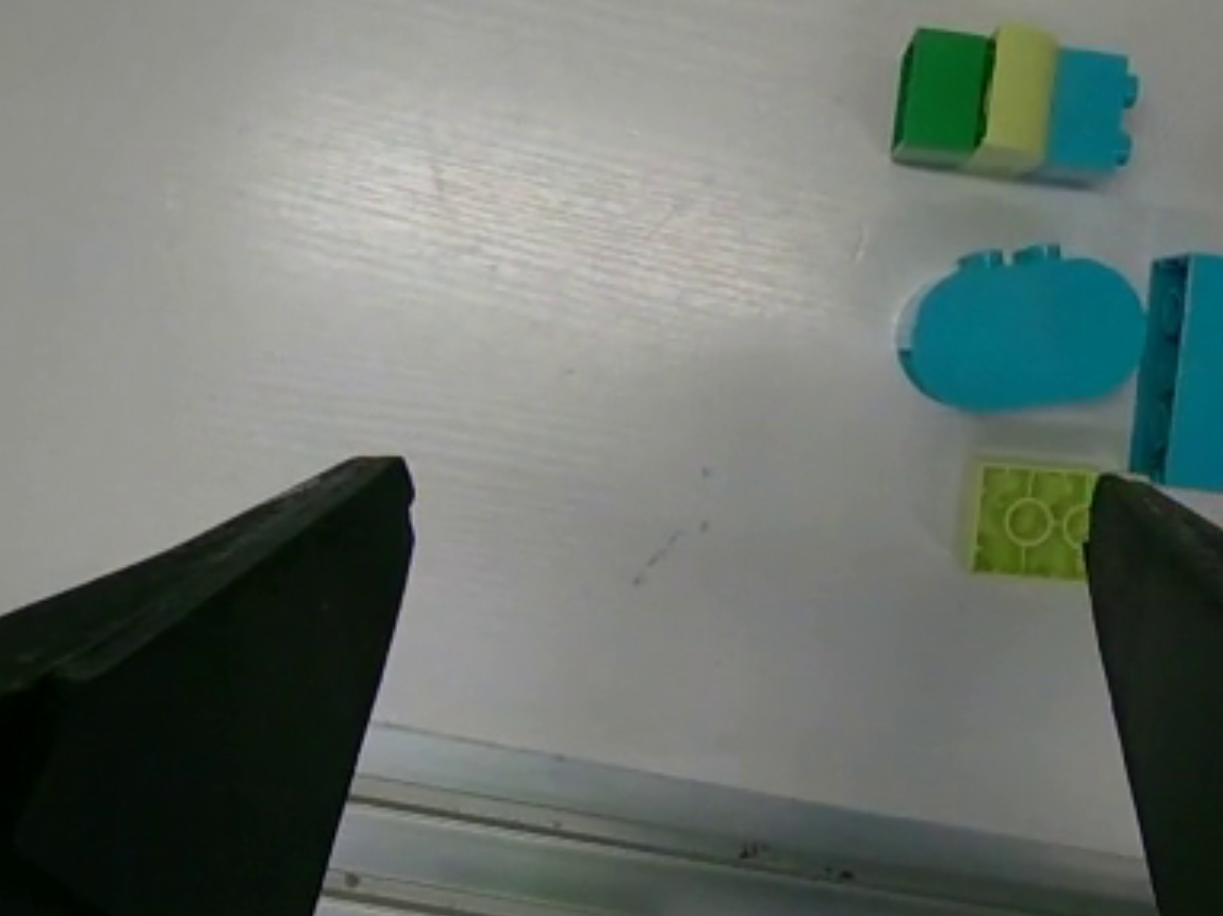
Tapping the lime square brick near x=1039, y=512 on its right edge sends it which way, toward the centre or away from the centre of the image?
Toward the centre.
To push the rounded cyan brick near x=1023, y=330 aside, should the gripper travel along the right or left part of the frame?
Right.
